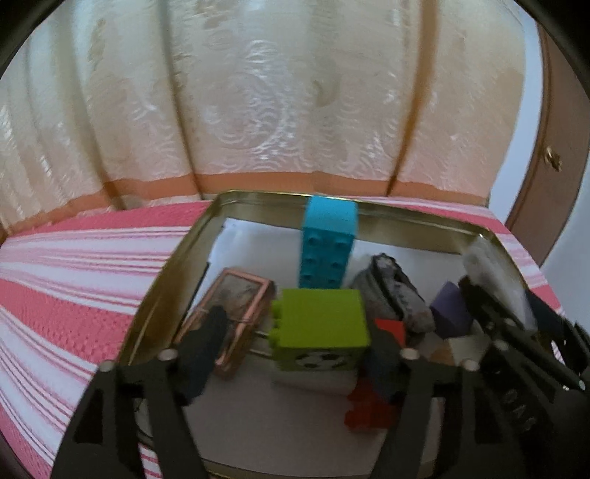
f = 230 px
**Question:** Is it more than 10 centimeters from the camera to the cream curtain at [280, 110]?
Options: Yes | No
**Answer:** Yes

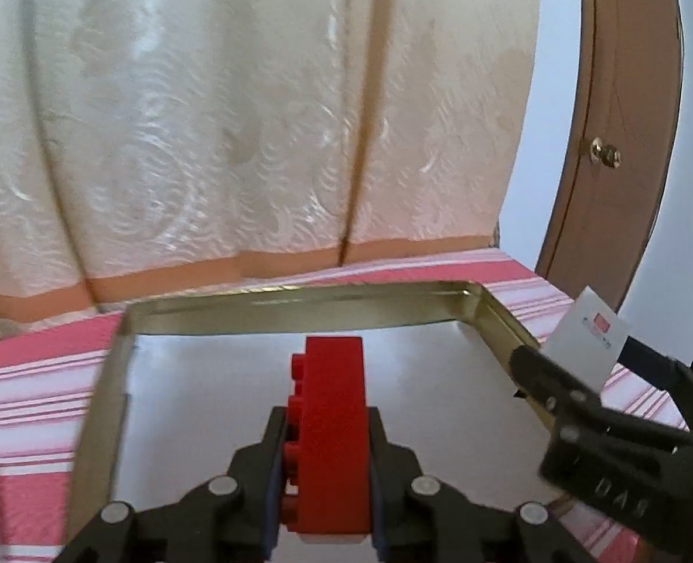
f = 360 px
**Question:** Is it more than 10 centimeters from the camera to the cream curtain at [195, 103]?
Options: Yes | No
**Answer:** Yes

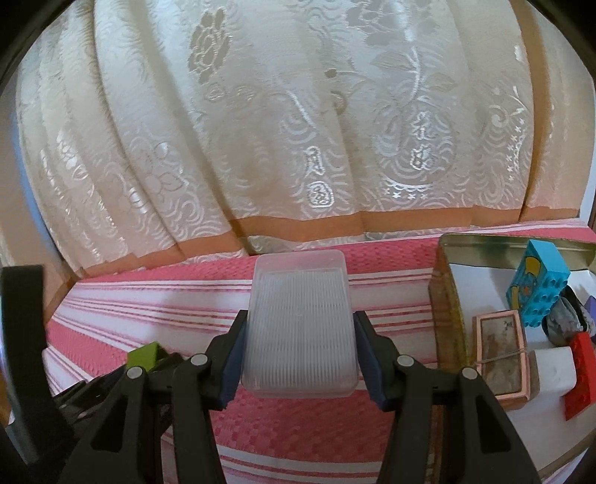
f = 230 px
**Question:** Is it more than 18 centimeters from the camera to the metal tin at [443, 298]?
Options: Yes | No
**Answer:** No

